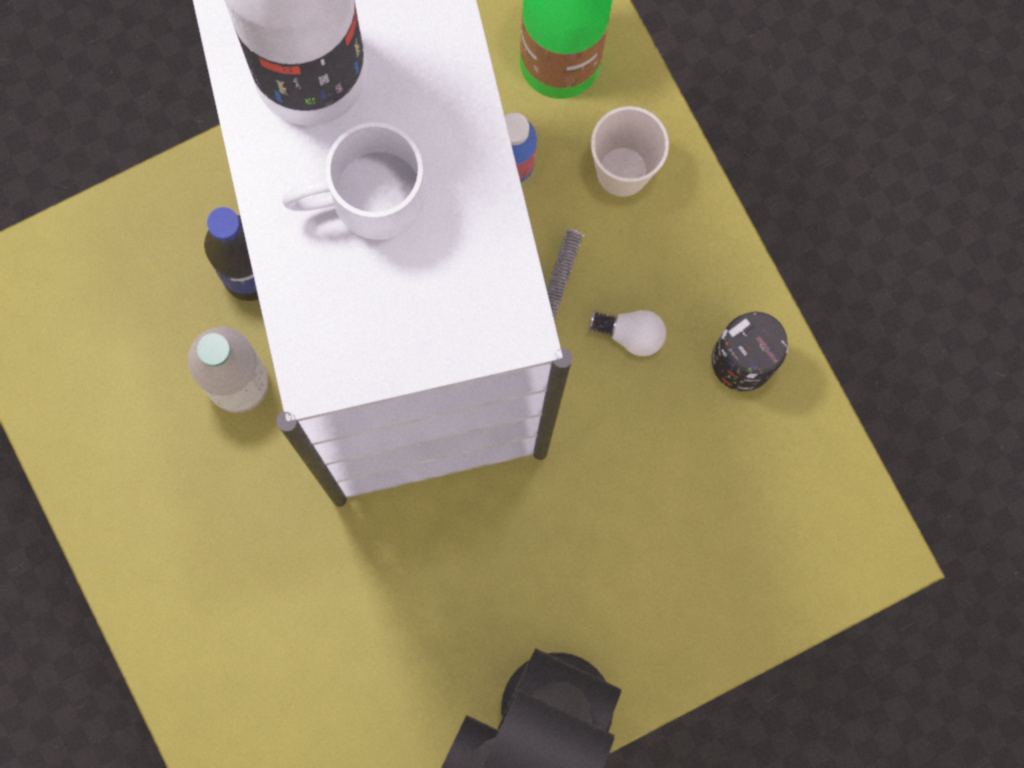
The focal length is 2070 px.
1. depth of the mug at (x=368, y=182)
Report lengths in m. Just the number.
1.58
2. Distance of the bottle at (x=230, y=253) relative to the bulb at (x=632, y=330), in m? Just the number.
0.42
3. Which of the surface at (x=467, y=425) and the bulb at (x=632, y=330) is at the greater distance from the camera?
bulb at (x=632, y=330)
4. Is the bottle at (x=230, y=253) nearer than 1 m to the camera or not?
No.
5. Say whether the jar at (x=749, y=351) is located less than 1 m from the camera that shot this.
No.
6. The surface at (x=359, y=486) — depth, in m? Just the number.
2.13
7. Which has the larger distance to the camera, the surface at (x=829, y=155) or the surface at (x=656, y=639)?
surface at (x=829, y=155)
